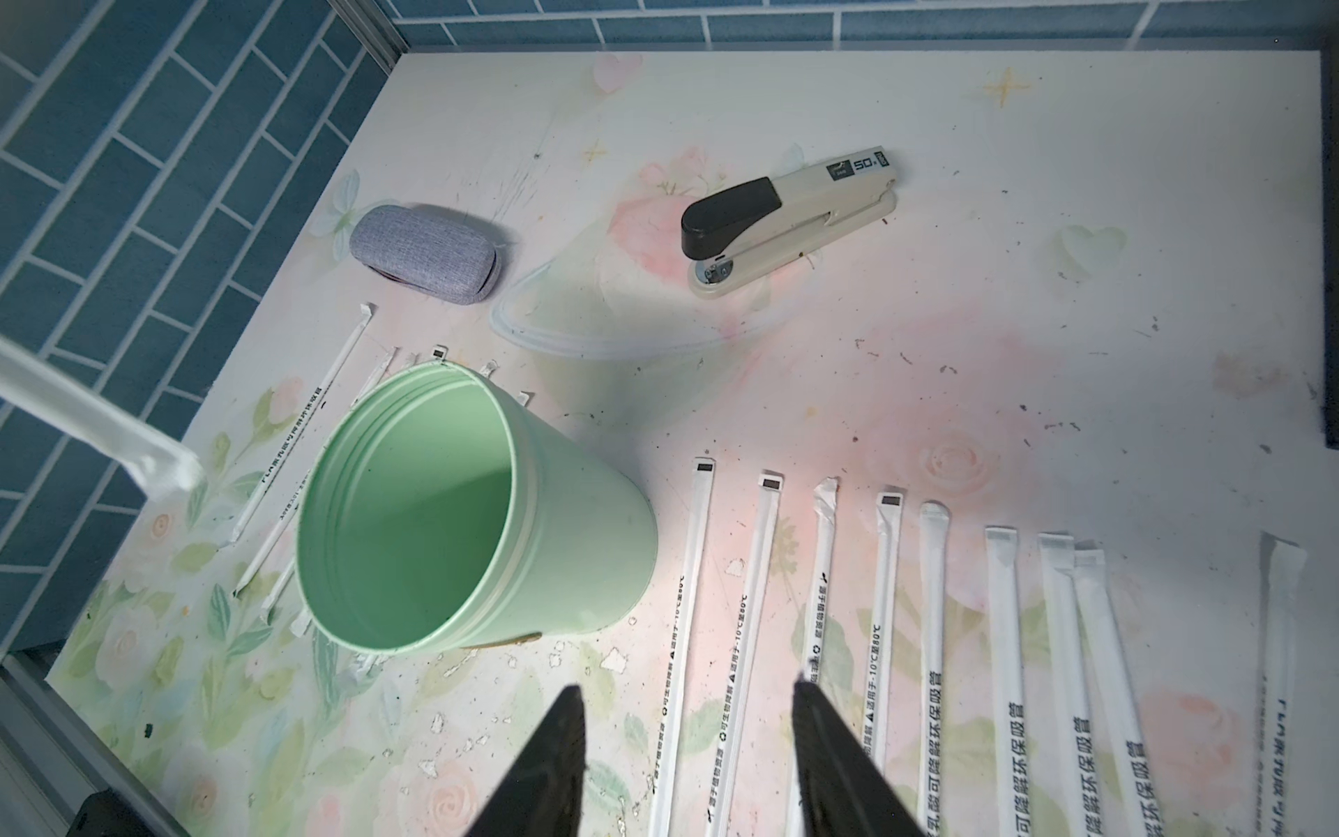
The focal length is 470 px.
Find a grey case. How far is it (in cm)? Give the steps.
Location: (427, 252)
Opposite edges: (414, 289), (442, 215)
Size in the image = sqrt((442 - 414)^2 + (289 - 215)^2) = 79 px
Actual size: about 6.7 cm
Distance from the camera = focal length * actual size / size in the image = 470 * 6.7 / 79 = 39.9 cm
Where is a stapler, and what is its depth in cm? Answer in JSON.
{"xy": [782, 217], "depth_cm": 31.5}
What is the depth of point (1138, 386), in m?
0.27
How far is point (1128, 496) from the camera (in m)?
0.25
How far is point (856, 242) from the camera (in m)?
0.34
